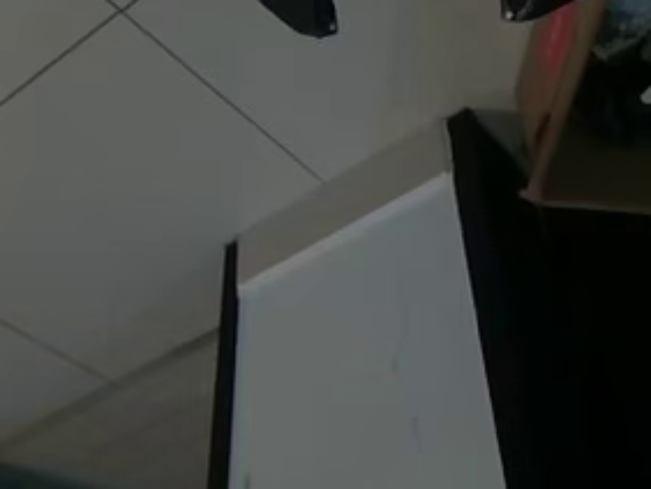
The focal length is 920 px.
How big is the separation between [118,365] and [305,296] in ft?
1.285

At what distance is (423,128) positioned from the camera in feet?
3.049

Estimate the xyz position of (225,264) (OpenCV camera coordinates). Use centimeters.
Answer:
(-11.7, 2.1, 106.5)

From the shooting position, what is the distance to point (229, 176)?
971mm

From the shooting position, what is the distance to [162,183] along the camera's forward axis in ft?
3.204

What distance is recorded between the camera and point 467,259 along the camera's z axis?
81.0 cm

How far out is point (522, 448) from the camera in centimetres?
67.7

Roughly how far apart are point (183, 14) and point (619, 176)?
429mm

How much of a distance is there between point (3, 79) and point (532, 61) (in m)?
0.511

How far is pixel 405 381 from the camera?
797 mm

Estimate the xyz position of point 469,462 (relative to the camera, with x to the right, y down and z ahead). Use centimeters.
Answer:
(11.0, 16.4, 70.8)

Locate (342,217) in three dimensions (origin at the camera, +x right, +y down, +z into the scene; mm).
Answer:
(18, -29, 946)

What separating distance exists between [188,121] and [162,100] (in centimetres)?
3.5

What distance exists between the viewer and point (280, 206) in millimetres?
1006

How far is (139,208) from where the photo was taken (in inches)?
39.42

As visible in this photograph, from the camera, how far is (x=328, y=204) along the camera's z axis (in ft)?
3.173

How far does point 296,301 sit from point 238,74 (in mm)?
237

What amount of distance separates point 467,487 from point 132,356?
2.022 feet
